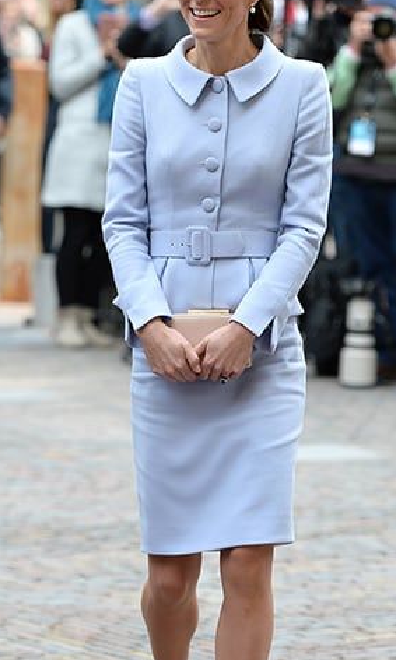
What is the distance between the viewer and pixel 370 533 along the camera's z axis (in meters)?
9.04

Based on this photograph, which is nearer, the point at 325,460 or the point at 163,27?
the point at 325,460

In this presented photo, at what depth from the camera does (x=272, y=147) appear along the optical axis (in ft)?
16.9

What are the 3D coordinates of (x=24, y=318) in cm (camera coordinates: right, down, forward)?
(-138, -9, 1901)

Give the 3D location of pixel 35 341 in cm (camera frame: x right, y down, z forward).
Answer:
(-116, 8, 1703)

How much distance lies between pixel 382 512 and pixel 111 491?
3.99ft

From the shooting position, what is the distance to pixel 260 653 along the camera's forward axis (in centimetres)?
514

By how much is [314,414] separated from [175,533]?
25.5 feet

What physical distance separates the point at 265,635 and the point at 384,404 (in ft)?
27.2

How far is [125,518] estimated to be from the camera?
30.8ft

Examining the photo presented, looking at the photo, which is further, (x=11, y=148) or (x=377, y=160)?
(x=11, y=148)

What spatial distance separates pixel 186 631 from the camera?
532cm

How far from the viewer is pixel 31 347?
652 inches

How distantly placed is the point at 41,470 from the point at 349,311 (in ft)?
13.0

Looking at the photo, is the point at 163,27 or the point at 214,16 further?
the point at 163,27

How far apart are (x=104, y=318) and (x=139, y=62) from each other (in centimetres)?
1152

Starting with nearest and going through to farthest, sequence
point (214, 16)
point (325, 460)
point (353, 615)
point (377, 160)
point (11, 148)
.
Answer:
point (214, 16) < point (353, 615) < point (325, 460) < point (377, 160) < point (11, 148)

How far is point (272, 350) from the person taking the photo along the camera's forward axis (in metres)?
5.10

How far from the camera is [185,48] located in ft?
17.3

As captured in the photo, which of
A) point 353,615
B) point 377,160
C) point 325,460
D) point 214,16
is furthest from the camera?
point 377,160

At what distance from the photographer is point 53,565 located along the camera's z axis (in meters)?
8.30

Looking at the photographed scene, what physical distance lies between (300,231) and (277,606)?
107 inches

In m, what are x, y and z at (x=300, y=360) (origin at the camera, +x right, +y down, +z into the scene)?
(0.22, 0.07, 5.25)
